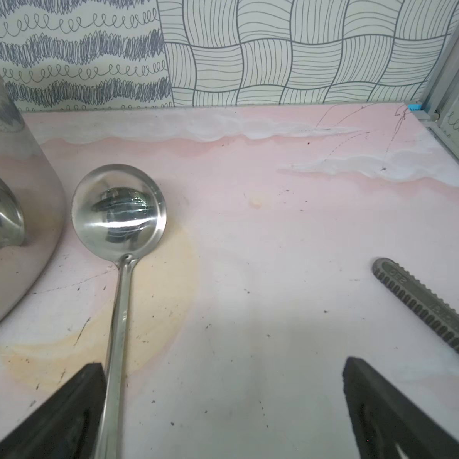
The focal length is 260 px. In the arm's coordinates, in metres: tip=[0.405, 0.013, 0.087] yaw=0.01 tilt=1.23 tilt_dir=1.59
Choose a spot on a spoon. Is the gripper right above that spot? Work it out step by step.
Spoon: pixel (117, 209)
Going straight down, the gripper lands at: (224, 415)
Offset right in the picture ~ -0.080 m
Offset up in the picture ~ 0.114 m
Picture right, in the arm's axes = (cos(yaw), sin(yaw)) = (cos(0.01), sin(0.01)) = (1.000, 0.010)
Picture up, in the arm's axes = (-sin(yaw), cos(yaw)) = (-0.010, 1.000)
Move = offset right * picture right + offset up * picture up = -0.080 * (1.000, 0.010) + 0.114 * (-0.010, 1.000) = (-0.081, 0.113) m
Target = tip + move = (0.405, 0.013) + (-0.081, 0.113) = (0.324, 0.126) m
Distance to move = sqrt((-0.081)**2 + 0.113**2) = 0.139 m
Lined up (within 0.02 m)? 0.139 >= 0.02, so no
